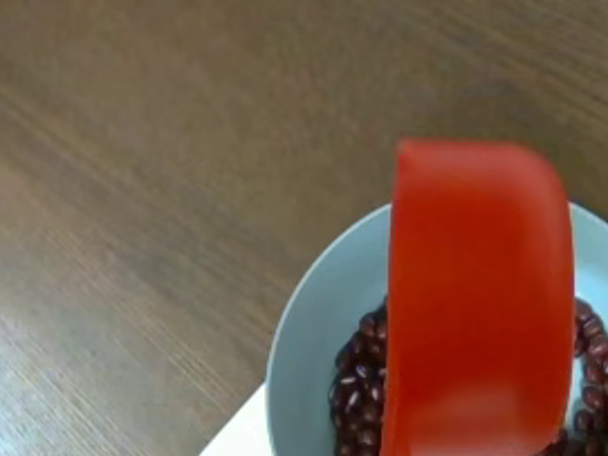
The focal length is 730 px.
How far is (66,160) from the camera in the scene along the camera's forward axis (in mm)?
395

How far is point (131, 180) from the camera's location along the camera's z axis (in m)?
0.375

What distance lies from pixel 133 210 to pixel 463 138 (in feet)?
0.534

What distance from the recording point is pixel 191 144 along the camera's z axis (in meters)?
0.371

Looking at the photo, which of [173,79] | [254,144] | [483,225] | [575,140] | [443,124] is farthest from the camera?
[173,79]

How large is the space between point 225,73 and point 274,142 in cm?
5.2

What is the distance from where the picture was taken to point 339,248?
226 mm

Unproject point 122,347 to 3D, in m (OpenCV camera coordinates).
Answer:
(-0.081, 0.054, 0.341)

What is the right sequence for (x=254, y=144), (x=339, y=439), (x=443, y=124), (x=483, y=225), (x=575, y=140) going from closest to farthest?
(x=483, y=225) < (x=339, y=439) < (x=575, y=140) < (x=443, y=124) < (x=254, y=144)

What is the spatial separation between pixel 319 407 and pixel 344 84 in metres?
0.176

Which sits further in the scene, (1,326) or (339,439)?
(1,326)

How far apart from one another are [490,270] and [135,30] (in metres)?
0.349

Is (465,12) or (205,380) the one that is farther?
(465,12)

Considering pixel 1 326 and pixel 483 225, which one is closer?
pixel 483 225

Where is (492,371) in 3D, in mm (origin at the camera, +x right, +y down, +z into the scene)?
(27, 21, 102)

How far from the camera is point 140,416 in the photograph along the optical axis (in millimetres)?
325

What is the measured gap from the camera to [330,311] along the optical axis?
0.773ft

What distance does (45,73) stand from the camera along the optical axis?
42.4 centimetres

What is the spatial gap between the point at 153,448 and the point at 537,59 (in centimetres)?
24.0

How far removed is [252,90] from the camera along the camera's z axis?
1.216 feet

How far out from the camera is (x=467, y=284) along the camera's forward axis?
10.4 cm

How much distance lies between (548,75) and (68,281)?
0.803 ft

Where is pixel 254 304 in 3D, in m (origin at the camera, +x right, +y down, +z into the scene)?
(-0.021, 0.034, 0.325)
